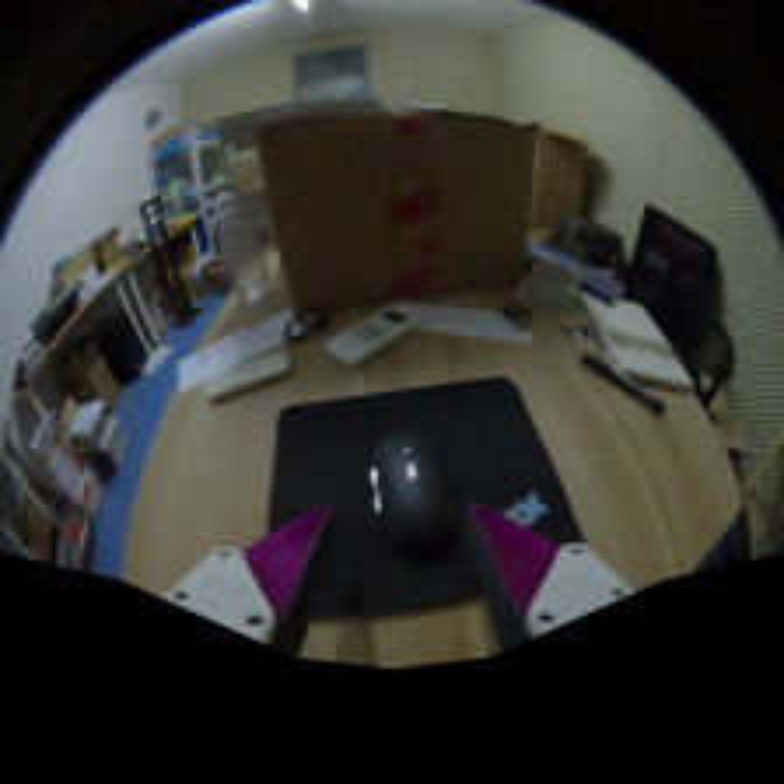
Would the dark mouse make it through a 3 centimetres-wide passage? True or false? False
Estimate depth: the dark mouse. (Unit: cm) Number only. 19.5
